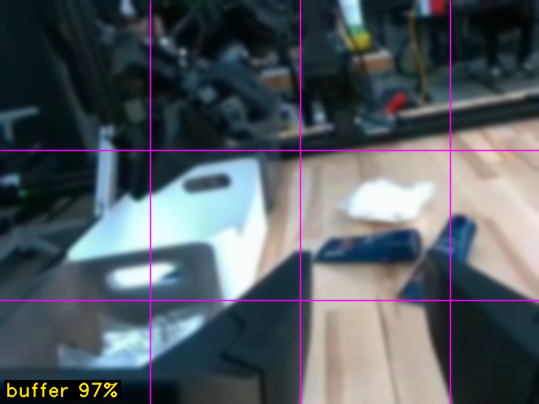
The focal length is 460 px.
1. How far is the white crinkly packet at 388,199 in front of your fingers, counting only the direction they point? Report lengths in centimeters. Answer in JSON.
{"result_cm": 38}
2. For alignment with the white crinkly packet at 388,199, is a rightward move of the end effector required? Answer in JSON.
{"result": true}
